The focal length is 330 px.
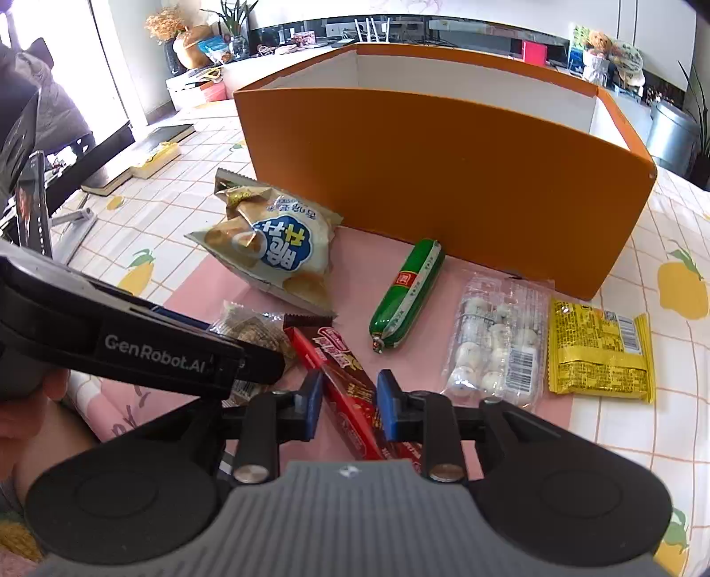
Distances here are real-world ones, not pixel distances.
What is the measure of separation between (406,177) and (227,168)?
26.1cm

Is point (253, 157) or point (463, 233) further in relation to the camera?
point (253, 157)

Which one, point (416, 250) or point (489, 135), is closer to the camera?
point (489, 135)

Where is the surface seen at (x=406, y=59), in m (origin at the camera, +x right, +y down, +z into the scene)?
(0.062, -0.273, 0.304)

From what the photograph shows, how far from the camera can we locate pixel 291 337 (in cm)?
17.0

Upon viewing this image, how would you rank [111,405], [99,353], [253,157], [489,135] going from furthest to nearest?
[253,157] → [111,405] → [489,135] → [99,353]

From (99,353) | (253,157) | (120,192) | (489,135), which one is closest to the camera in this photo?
(99,353)

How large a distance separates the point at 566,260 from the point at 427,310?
101mm

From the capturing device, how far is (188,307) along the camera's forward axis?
0.752 feet

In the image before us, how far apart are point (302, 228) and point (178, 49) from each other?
2.435 meters

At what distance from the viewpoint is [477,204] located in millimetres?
191

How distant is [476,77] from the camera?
28.4 centimetres

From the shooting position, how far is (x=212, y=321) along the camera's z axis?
0.219m

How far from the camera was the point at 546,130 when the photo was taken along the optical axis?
0.435ft

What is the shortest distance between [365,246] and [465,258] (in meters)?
0.075

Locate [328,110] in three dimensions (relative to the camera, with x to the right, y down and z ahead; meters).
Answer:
(-0.016, -0.120, 0.188)

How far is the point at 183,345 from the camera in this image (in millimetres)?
96

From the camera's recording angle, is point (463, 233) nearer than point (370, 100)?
No

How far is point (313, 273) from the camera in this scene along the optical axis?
19.7 cm

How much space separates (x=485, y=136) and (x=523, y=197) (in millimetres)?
43

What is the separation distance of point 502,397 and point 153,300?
260 millimetres

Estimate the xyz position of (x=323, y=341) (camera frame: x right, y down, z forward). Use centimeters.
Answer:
(-1.4, 2.1, 16.3)

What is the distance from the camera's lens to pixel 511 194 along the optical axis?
0.173 m
